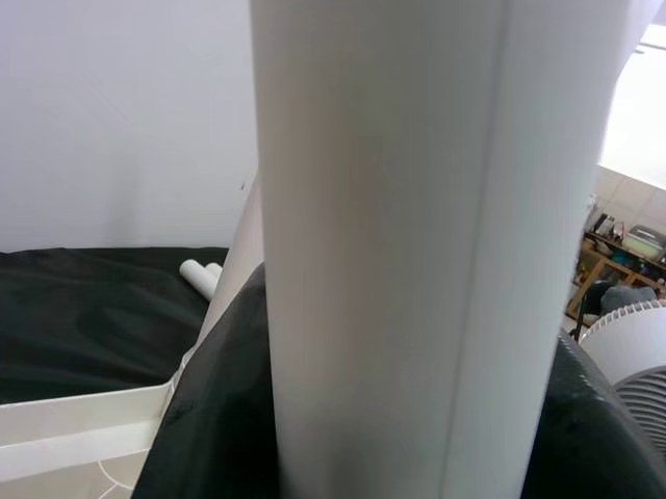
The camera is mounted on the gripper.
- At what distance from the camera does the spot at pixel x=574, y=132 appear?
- 49 mm
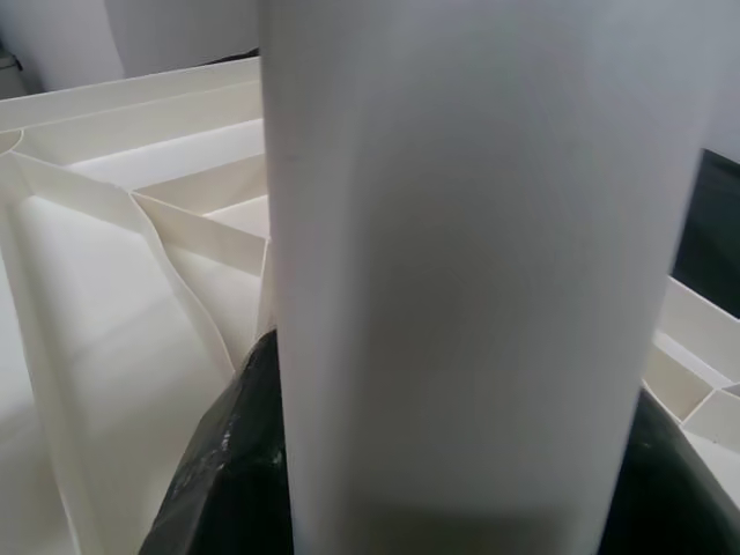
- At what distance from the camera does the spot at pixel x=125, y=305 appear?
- 212 mm
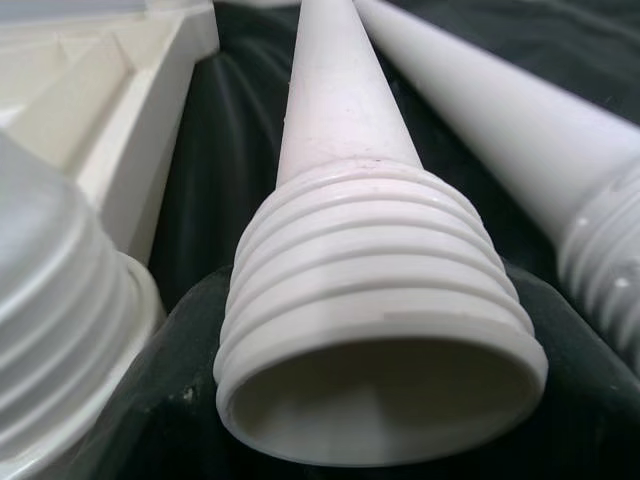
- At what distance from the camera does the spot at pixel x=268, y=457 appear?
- 62 mm
